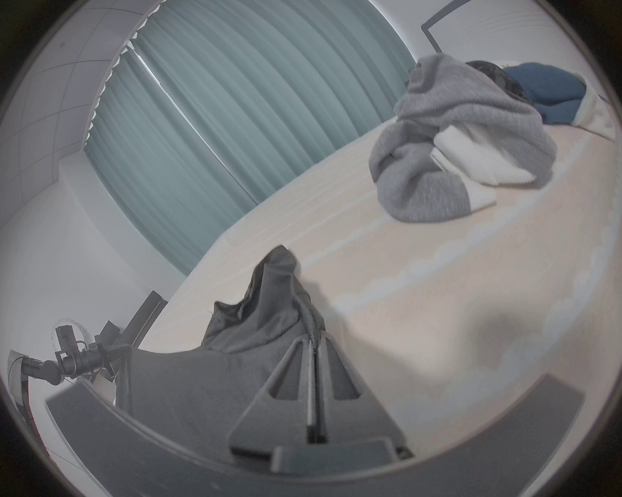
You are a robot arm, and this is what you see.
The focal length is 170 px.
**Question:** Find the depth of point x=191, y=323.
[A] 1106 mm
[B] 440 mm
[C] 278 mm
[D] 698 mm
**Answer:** [C] 278 mm

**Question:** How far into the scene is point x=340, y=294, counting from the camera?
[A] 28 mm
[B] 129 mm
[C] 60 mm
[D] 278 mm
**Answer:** [B] 129 mm

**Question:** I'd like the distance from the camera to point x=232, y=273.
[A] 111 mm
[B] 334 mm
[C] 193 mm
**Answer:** [B] 334 mm

